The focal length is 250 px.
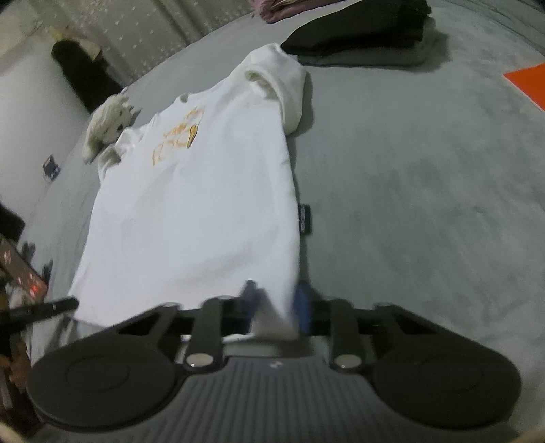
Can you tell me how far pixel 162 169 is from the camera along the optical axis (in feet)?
1.00

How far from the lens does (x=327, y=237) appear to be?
0.17m

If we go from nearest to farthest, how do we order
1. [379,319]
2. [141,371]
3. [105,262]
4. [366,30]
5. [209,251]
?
[141,371] < [379,319] < [209,251] < [366,30] < [105,262]

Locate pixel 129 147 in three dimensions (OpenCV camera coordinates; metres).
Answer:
(-0.285, -0.153, 0.419)

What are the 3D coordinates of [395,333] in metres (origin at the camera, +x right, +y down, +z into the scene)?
(0.038, 0.033, 0.068)

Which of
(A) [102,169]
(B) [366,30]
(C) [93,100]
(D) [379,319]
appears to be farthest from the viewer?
(C) [93,100]

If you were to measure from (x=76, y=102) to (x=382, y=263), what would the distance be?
2.81 m

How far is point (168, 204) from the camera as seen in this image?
0.24 metres

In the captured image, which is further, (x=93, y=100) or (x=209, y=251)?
(x=93, y=100)

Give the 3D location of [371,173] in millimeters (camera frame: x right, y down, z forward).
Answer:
(72, -40, 178)

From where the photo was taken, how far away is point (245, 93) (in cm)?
29.9

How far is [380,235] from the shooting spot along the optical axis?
0.15m

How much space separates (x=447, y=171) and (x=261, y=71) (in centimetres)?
21.5

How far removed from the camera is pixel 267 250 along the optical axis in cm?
16.1

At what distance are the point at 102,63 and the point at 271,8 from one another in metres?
2.24

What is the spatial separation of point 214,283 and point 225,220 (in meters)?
0.05

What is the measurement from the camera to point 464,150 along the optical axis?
15.0 centimetres

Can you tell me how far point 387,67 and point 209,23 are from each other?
2.21 metres

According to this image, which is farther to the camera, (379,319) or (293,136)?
(293,136)

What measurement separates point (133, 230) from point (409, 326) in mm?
272

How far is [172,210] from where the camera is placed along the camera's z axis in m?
0.23

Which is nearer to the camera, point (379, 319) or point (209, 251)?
point (379, 319)

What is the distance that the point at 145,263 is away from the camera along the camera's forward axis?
0.688 ft
